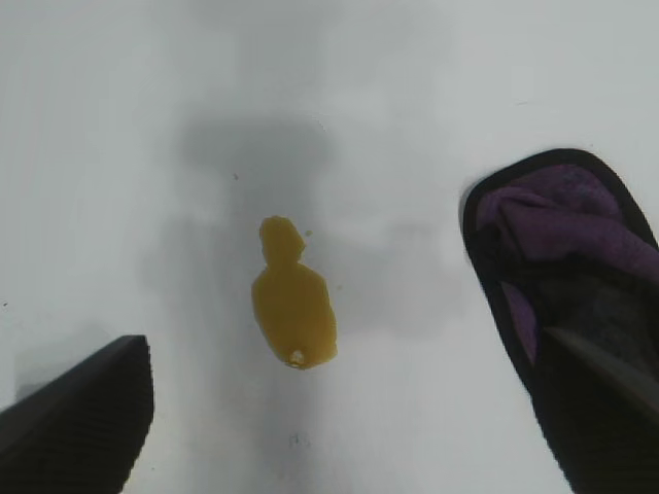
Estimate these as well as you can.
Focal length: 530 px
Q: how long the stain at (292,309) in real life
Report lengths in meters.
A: About 0.088 meters.
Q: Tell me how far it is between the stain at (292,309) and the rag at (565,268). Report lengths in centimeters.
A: About 14.0 centimeters.
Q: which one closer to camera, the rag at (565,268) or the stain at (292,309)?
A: The rag.
